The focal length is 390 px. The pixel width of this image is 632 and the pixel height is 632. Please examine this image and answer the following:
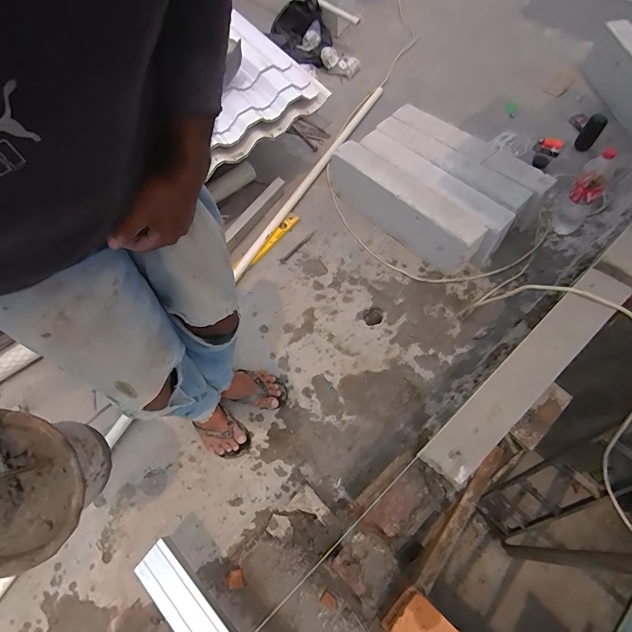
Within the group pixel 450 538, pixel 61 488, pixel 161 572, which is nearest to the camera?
pixel 61 488

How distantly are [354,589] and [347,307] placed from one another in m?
0.778

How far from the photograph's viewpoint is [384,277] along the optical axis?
1347 millimetres

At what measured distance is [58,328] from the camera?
0.519m

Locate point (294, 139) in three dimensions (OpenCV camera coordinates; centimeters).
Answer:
(-9.1, -74.4, 164.1)

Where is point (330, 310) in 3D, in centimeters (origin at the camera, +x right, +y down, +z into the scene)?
(4.9, -2.0, 129.3)

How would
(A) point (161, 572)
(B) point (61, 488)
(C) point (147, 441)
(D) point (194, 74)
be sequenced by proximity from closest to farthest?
(D) point (194, 74)
(B) point (61, 488)
(A) point (161, 572)
(C) point (147, 441)

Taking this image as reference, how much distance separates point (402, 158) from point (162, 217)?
42.96 inches

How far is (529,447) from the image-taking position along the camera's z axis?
219.0cm

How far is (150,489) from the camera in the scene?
1040 millimetres

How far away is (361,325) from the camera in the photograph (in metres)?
1.265

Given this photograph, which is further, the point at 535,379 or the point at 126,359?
the point at 535,379

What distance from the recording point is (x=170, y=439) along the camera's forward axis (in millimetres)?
1089

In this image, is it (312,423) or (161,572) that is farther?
(312,423)

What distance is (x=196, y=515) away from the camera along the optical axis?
1005mm

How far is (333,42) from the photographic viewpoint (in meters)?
1.956

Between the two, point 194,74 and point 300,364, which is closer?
point 194,74

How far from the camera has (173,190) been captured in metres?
0.448

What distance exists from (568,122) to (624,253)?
1.060 metres

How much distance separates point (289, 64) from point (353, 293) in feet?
2.601

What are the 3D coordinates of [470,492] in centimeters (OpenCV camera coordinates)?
(58.7, 67.2, 147.9)

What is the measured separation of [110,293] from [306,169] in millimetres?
1225

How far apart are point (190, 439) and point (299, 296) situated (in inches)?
21.50
